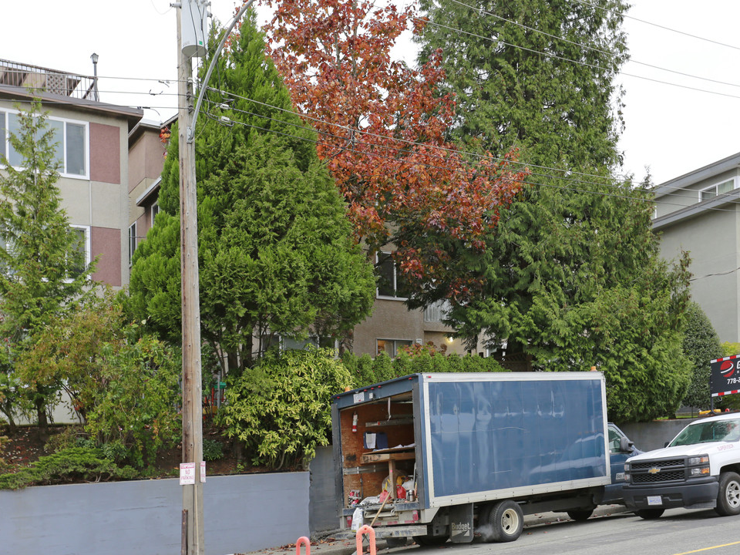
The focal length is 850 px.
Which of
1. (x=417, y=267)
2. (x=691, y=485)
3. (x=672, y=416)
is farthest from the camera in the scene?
(x=672, y=416)

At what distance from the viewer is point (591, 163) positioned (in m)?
22.4

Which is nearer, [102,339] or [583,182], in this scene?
[102,339]

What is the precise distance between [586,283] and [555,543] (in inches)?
369

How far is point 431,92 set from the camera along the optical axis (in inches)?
855

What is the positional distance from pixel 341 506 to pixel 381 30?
11713mm

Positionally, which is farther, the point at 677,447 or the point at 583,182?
the point at 583,182

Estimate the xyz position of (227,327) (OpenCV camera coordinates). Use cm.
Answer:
(-269, 95, 1604)

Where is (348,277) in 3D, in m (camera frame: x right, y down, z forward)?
(-0.42, -0.01, 16.48)

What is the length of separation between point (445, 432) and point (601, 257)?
32.5 feet

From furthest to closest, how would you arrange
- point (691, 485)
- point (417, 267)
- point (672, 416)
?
point (672, 416) > point (417, 267) > point (691, 485)

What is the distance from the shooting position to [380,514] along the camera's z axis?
1391cm

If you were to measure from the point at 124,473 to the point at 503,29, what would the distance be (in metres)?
15.1

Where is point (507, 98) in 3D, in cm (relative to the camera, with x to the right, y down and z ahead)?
(368, -479, 2264)

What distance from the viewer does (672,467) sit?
1490cm

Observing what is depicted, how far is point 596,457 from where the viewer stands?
51.9 feet

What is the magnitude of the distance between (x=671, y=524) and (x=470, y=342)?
9409 mm

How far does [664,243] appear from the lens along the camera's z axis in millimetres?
36133

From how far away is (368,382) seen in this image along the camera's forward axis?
57.9ft

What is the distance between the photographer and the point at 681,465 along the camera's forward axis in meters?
14.8

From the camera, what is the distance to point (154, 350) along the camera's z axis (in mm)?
14704

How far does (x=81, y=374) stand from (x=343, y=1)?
11036mm
